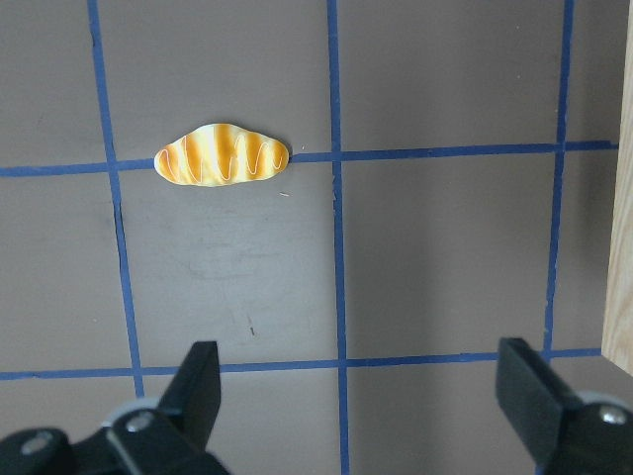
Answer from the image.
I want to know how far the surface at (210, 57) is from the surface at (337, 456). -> 0.478 m
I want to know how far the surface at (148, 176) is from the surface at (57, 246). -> 0.130 m
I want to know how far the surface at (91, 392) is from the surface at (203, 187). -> 0.280 m
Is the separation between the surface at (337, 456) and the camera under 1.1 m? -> yes
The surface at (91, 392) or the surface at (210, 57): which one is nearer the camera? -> the surface at (210, 57)
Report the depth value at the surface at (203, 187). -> 0.495 m
